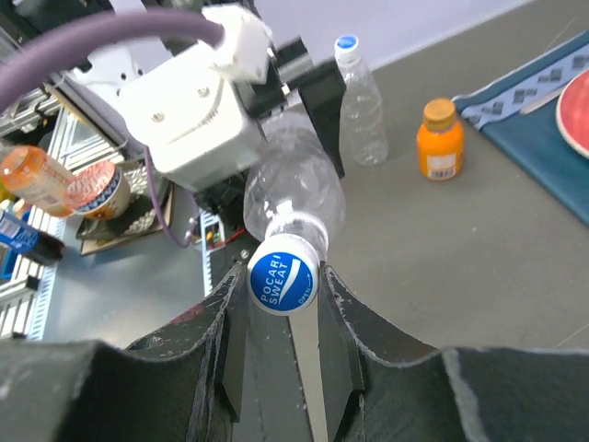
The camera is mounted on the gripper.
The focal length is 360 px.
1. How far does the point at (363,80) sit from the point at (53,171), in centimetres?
Approximately 65.9 cm.
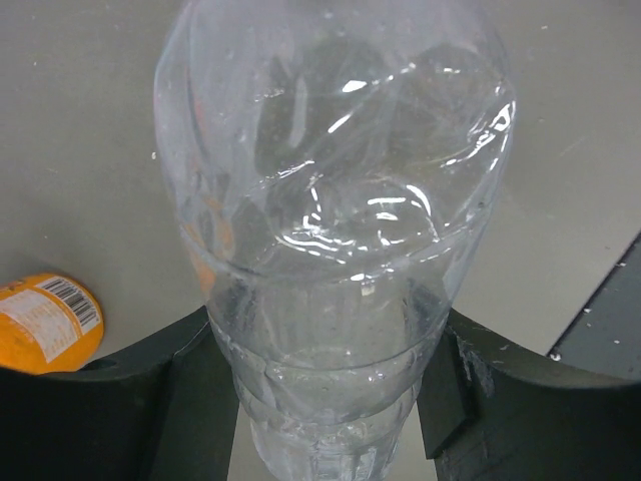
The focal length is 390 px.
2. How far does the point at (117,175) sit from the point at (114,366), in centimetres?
Approximately 18.3 cm.
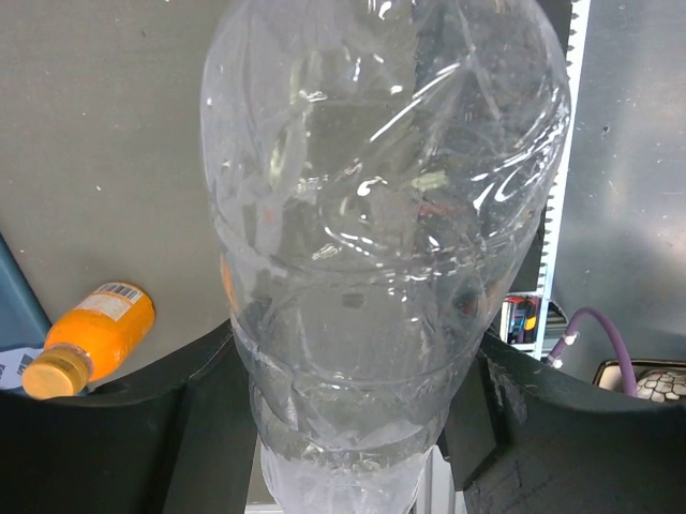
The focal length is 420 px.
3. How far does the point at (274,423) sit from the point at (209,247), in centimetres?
Approximately 31.1 cm.
